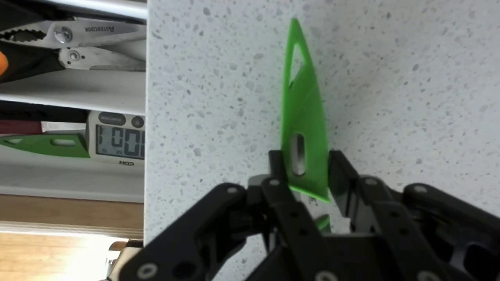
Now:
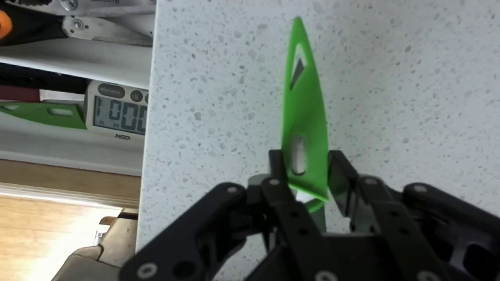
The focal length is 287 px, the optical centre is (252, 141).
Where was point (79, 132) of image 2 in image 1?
[83, 161]
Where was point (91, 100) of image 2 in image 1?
[93, 129]
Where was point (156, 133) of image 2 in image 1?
[156, 171]
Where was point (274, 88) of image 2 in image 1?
[276, 117]
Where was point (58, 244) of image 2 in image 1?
[73, 261]
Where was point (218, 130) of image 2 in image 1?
[220, 164]
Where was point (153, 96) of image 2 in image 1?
[150, 134]
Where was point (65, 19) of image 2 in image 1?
[61, 52]
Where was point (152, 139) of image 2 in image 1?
[152, 177]
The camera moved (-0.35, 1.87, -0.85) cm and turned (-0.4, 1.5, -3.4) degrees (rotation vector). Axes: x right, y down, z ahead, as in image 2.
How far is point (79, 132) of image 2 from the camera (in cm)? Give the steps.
In image 1: (83, 161)
Lens distortion: small
With the camera's turn undone = (83, 161) rotated by (0.4, -1.5, 3.4) degrees = (72, 149)
Shift in y = 149 - 132 = 17 px
Pixels from centre = 149 - 141 = 8 px
Depth = (focal length * move down - pixels from centre * move ahead) / shift = (287 * 1.87 - 8 * (-0.85)) / 17 = (536.69 - (-6.8)) / 17 = 543.49 / 17 = 32.0 cm
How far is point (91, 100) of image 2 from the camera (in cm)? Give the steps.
In image 1: (93, 129)
Lens distortion: small
With the camera's turn undone = (93, 129) rotated by (0.4, -1.5, 3.4) degrees = (84, 117)
Shift in y = 117 - 100 = 17 px
Pixels from centre = 117 - 141 = -24 px
Depth = (focal length * move down - pixels from centre * move ahead) / shift = (287 * 1.87 - (-24) * (-0.85)) / 17 = (536.69 - 20.4) / 17 = 516.29 / 17 = 30.4 cm
